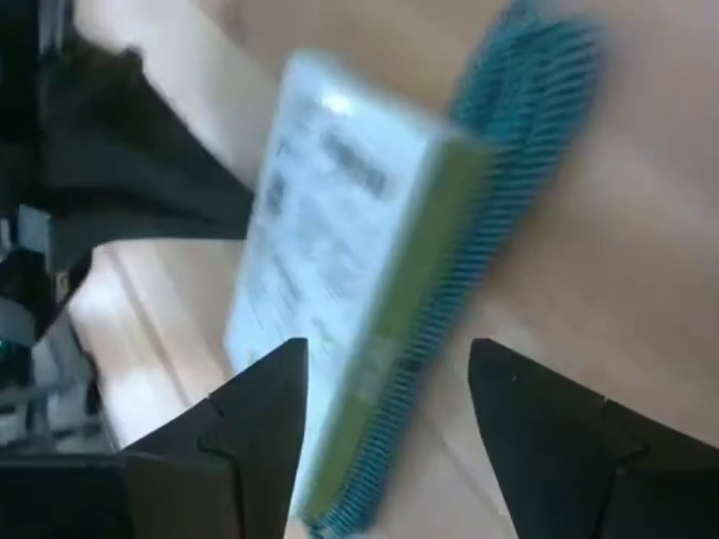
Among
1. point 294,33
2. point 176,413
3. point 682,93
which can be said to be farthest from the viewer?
point 176,413

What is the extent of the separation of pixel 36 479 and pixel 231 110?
0.644 ft

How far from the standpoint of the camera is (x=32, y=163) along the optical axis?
153 mm

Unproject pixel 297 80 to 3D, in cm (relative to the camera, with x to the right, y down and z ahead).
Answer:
(-1.9, -5.7, 14.6)

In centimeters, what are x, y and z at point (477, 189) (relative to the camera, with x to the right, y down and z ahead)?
(2.5, -1.7, 10.6)

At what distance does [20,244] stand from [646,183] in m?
0.199

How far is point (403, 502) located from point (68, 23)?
0.183m

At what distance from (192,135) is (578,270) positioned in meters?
0.144

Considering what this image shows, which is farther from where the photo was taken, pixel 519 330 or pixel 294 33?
pixel 294 33

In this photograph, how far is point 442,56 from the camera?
0.425ft

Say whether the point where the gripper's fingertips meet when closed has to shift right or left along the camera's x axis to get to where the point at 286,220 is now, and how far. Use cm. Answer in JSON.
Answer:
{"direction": "left", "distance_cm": 2.9}

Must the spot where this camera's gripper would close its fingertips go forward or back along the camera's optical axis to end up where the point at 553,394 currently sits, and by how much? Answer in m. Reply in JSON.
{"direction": "back", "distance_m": 0.032}

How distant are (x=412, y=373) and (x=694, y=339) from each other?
6.3cm

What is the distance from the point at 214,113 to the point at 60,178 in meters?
0.082

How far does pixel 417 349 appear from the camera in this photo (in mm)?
126

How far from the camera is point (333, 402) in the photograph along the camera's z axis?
124 mm

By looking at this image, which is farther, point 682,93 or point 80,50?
point 80,50

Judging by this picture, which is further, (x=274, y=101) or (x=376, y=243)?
(x=274, y=101)

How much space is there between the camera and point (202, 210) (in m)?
0.177

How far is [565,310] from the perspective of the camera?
0.112 m

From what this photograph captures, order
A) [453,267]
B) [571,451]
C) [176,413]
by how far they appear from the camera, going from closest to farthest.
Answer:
[571,451] < [453,267] < [176,413]

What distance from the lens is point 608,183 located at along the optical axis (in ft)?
0.338

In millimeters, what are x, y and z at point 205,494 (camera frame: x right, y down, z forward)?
(-15, 22, 47)

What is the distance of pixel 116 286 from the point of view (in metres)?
0.346

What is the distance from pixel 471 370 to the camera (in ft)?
0.354

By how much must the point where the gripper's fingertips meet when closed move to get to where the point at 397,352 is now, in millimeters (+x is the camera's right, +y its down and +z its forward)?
(2, 1, 13)

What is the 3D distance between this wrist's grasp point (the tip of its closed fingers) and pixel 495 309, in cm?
3.3
